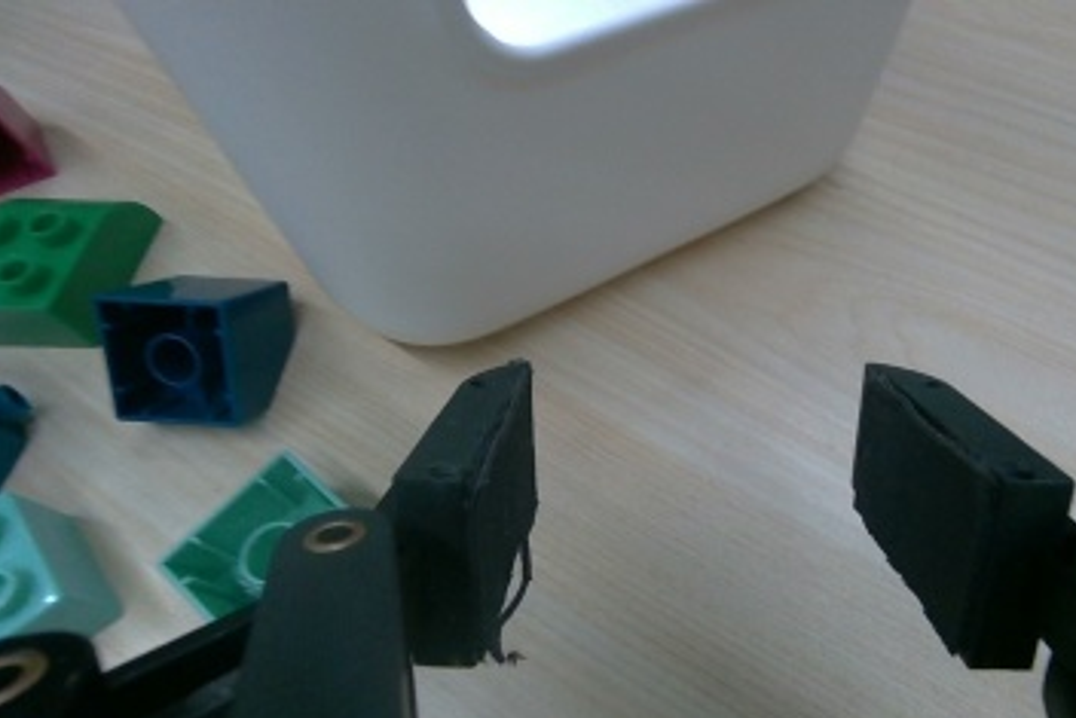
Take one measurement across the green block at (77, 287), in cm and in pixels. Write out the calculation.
True size: about 4.2 cm
Opposite edges: (77, 200), (77, 346)
Size in pixels = 346 - 200 = 146 px
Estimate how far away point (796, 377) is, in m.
0.179
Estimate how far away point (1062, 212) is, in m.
0.211
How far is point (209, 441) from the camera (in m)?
0.168
